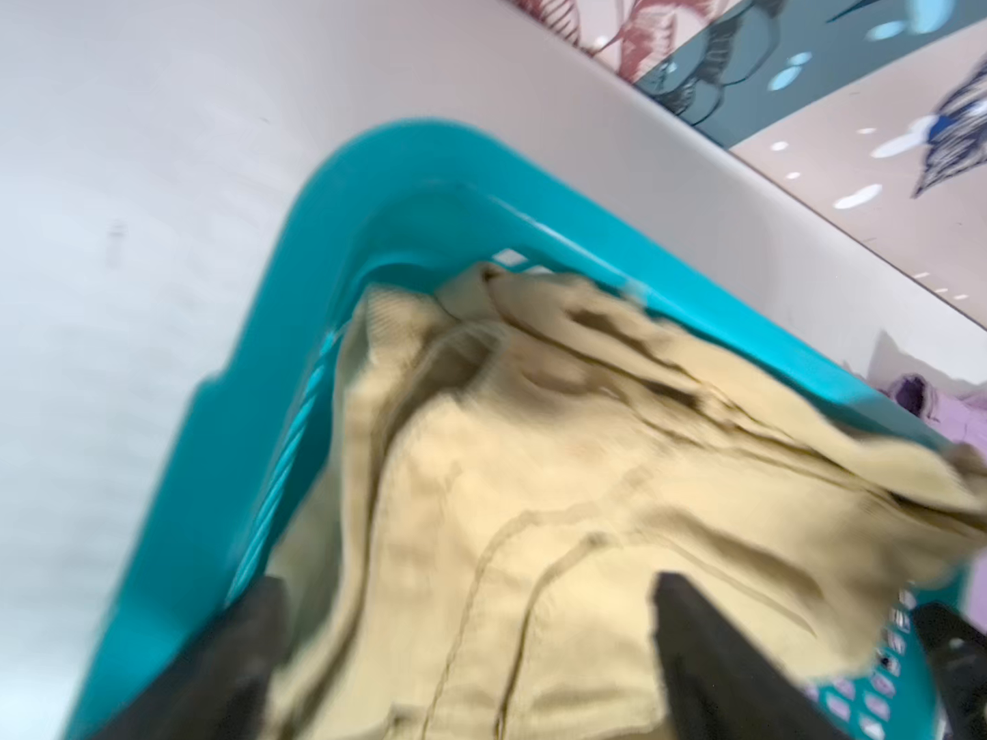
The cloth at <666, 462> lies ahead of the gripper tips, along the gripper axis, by 6 centimetres.
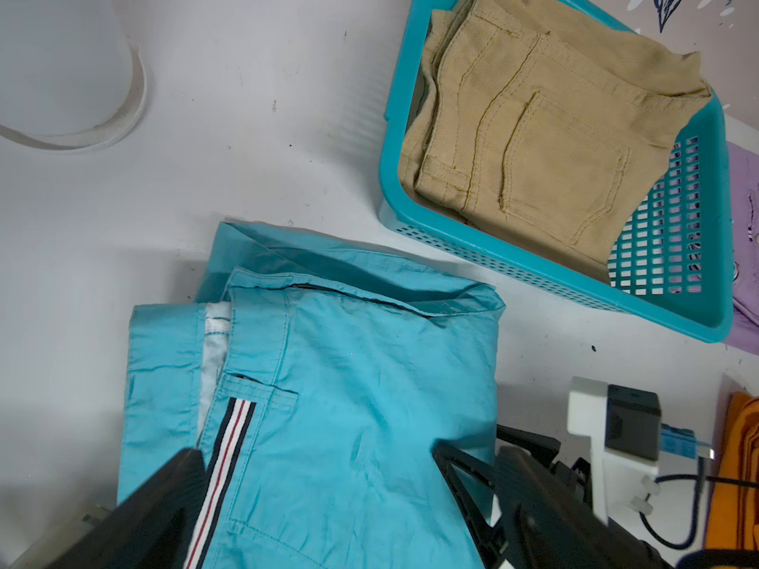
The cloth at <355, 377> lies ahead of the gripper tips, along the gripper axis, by 12 centimetres.
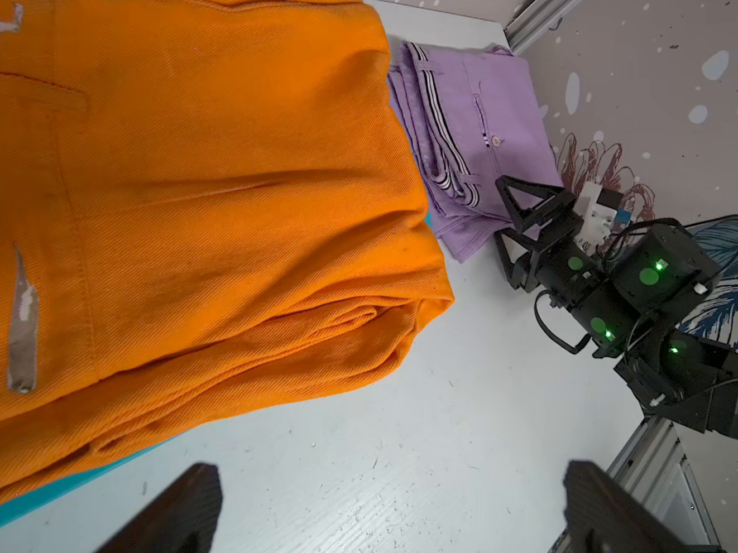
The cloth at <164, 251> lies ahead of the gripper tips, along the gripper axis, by 12 centimetres.
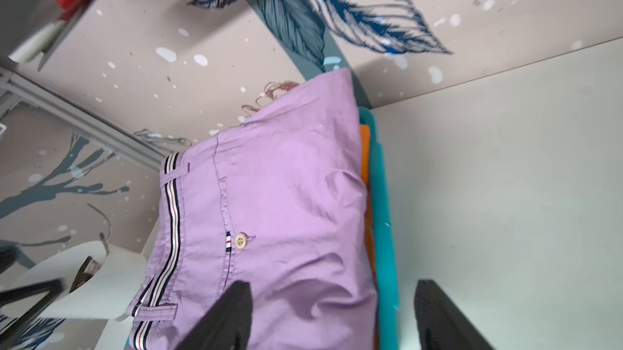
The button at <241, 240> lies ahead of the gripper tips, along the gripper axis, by 15 centimetres.
